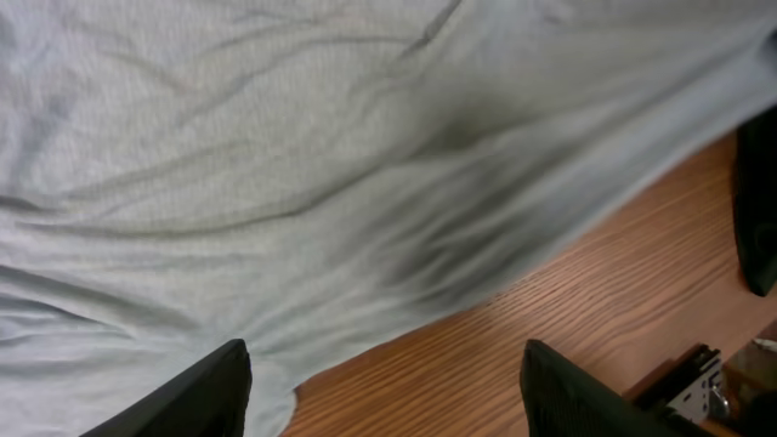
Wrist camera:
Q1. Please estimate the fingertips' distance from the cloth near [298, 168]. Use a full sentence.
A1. Measured at the fingertips, my distance to the cloth near [298, 168] is 18.2cm.

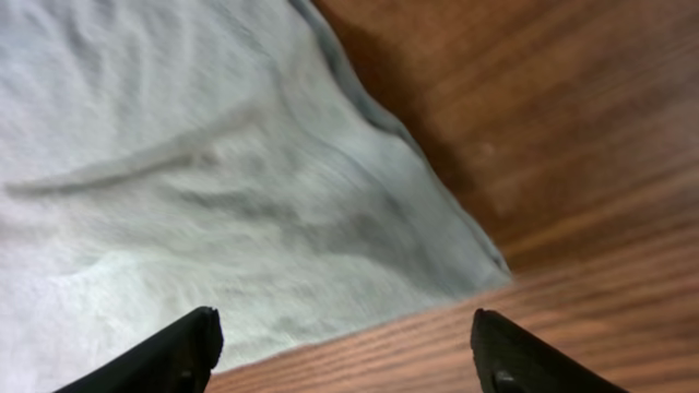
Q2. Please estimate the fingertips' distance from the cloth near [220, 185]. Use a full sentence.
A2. Measured at the fingertips, my distance to the cloth near [220, 185] is 6.5cm.

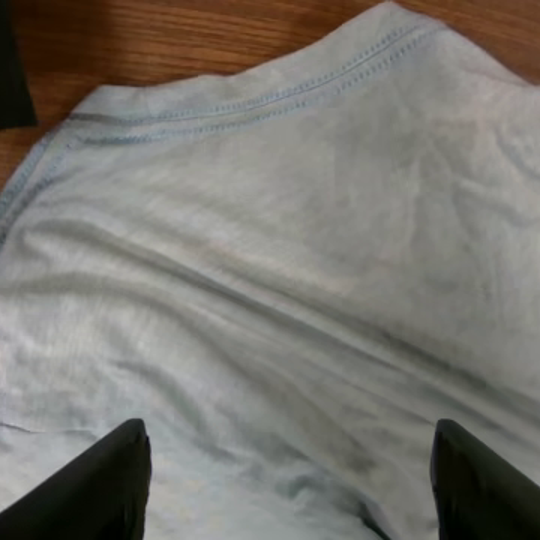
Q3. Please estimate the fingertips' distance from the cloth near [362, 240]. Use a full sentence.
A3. Measured at the fingertips, my distance to the cloth near [362, 240] is 13.8cm.

